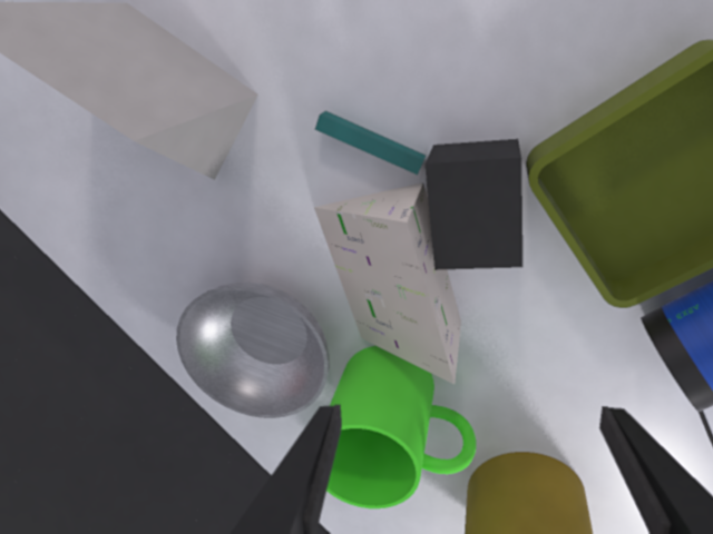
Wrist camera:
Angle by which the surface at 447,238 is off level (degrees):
0 deg
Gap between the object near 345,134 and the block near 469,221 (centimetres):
0.5 cm
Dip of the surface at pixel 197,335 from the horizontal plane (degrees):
60 deg
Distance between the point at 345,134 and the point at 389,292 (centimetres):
10.6 cm
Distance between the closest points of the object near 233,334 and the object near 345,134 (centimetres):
11.7 cm
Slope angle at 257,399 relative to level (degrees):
66 deg
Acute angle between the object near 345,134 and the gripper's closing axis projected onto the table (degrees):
23 deg
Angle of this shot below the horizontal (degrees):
61 deg
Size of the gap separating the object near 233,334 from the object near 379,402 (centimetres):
0.9 cm
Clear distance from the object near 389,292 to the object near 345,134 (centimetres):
0.9 cm
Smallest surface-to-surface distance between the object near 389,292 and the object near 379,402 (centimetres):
0.9 cm
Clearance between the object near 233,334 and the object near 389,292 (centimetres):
2.8 cm
